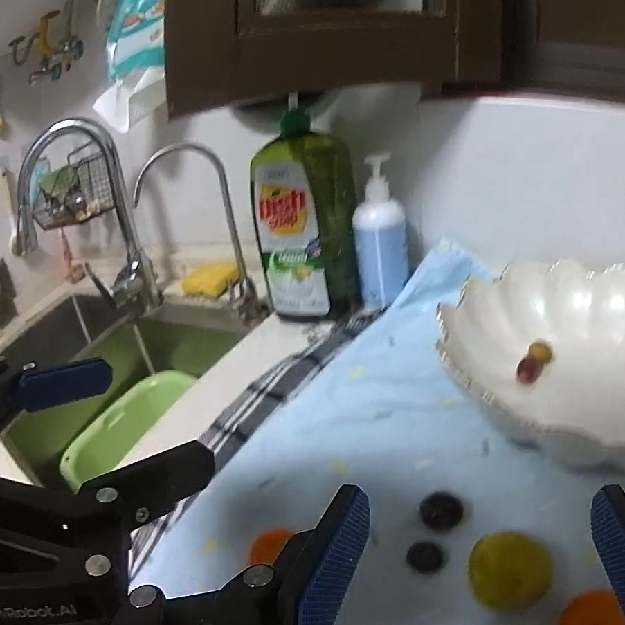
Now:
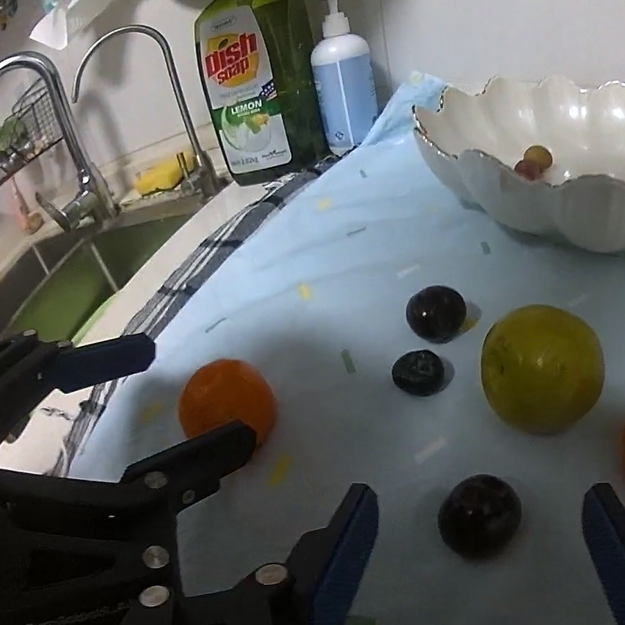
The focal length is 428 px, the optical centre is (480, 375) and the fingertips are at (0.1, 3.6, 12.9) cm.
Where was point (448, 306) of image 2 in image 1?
[450, 509]
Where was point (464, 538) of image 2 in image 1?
out of view
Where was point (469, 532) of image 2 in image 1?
out of view
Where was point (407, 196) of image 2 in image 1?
[427, 378]
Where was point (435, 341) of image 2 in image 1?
[439, 531]
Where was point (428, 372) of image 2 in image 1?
[431, 560]
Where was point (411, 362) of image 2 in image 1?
[420, 550]
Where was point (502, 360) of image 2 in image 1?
[482, 565]
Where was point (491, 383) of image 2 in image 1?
[474, 576]
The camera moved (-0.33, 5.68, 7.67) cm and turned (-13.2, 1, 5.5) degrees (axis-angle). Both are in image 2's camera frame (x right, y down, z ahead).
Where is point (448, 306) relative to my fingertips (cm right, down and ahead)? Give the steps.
Same point in image 1: (450, 509)
Lens distortion: too large to triangulate
Depth by eye ≈ 19.5 cm
Right of the camera = (x - centre x) × depth / focal length = (448 - 480) × 19.5 / 428 = -1.5 cm
Down from the camera = (y - centre y) × depth / focal length = (306 - 375) × 19.5 / 428 = -3.1 cm
Offset = (right, down, depth) - fingertips = (-1.5, -3.1, 19.5) - (0.1, 3.6, 12.9) = (-1.6, -6.7, 6.6) cm
Is that point where the fingertips would close? no
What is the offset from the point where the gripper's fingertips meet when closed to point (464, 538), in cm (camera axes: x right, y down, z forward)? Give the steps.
Same point in image 1: out of view, so can't triangulate
Depth by eye ≈ 12.8 cm
Right of the camera ≈ -0.5 cm
Down from the camera ≈ 5.2 cm
Offset = (right, down, depth) - fingertips = (-0.5, 5.2, 12.8) - (0.1, 3.6, 12.9) = (-0.6, 1.6, -0.1) cm
Is that point where the fingertips would close? maybe
